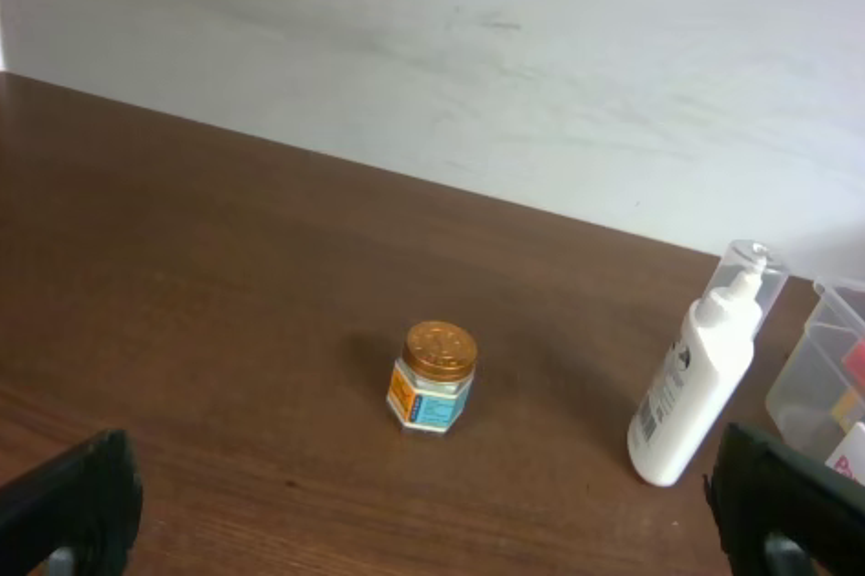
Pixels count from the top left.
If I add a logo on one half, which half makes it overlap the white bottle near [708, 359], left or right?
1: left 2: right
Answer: 2
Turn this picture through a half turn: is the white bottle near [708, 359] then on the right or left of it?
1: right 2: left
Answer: 2
